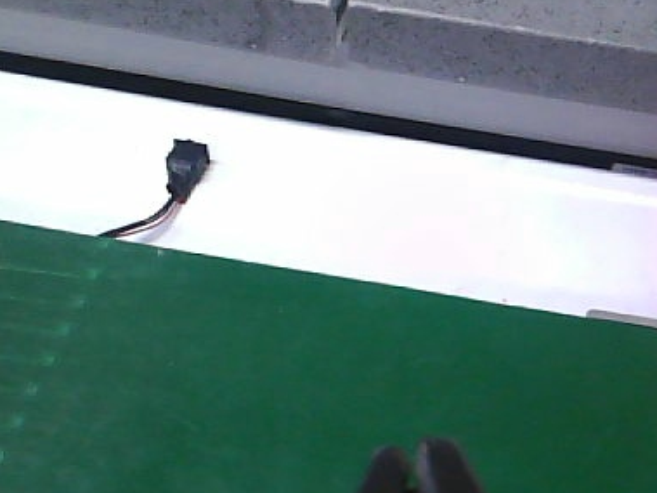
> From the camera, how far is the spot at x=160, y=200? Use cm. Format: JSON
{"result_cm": 51}
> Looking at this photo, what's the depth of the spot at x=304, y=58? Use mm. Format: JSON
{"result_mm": 511}
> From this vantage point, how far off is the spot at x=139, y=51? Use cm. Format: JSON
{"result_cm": 55}
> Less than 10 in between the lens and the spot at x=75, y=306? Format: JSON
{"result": false}
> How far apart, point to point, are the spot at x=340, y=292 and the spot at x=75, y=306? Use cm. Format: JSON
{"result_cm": 11}
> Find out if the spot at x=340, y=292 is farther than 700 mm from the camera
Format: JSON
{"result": false}
